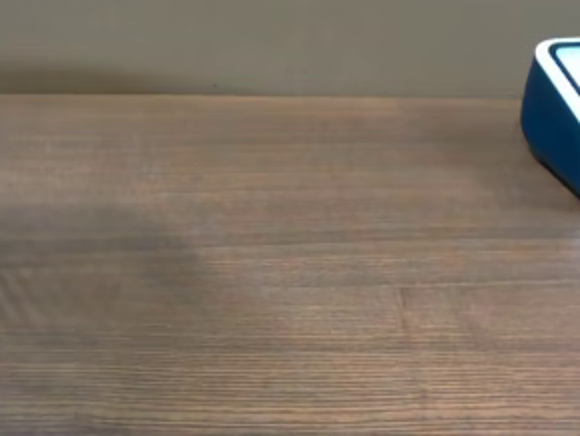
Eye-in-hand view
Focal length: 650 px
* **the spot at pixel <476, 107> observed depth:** 0.609 m
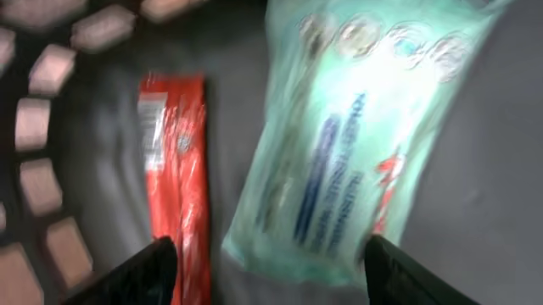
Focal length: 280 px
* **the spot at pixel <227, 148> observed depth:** 0.138 m
